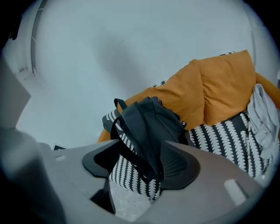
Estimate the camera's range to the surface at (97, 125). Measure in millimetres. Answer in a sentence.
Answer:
The distance between the lens and the surface at (97, 125) is 1066 mm.
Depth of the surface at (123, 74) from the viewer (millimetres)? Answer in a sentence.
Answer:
In this image, the depth of the surface at (123, 74) is roughly 444 mm.
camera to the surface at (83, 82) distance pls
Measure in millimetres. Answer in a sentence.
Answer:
The estimated depth of the surface at (83, 82) from the camera is 509 mm.
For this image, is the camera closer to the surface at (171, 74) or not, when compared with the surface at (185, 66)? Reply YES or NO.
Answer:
NO
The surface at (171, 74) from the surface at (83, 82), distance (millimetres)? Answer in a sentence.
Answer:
In the real scene, the surface at (171, 74) and the surface at (83, 82) are separated by 781 mm, point to point.
